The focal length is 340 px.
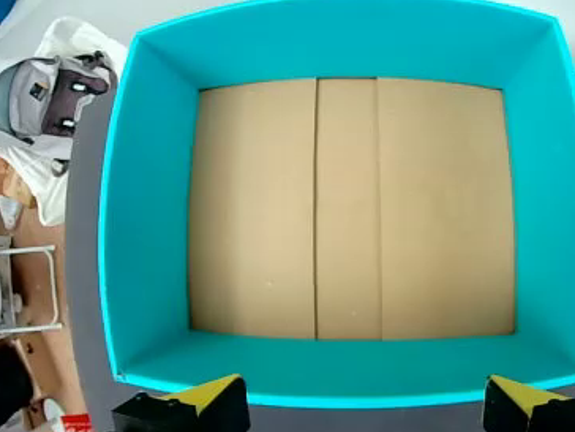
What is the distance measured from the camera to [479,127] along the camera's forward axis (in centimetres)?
30.8

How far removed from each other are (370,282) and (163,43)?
0.314m

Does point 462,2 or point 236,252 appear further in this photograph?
point 236,252

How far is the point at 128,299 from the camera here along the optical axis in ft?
0.849

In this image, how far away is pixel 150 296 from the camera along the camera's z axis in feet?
0.959

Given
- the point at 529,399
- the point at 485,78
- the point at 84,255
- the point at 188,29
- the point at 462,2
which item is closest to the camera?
the point at 529,399

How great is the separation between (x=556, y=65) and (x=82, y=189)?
0.569m

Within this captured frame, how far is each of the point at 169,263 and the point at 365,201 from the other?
0.688 feet

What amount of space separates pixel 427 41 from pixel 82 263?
49.2 cm

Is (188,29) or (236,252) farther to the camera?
(236,252)

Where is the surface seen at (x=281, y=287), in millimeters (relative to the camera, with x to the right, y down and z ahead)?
(-7, 72, 336)

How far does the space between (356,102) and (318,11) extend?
0.407 ft

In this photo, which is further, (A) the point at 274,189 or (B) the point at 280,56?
(A) the point at 274,189

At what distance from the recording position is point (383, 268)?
12.37 inches

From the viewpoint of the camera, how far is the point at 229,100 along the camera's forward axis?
0.374 metres

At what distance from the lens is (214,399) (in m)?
0.083

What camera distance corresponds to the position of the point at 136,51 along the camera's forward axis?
26.0cm

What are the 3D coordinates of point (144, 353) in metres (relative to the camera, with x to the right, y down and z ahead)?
(-0.135, 0.116, 0.265)

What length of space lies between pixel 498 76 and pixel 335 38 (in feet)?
0.581

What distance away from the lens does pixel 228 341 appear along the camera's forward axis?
0.321m

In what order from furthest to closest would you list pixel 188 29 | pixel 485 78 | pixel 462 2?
pixel 485 78, pixel 188 29, pixel 462 2

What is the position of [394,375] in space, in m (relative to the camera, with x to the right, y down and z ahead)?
(0.074, 0.115, 0.213)

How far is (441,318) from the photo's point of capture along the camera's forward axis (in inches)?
11.61
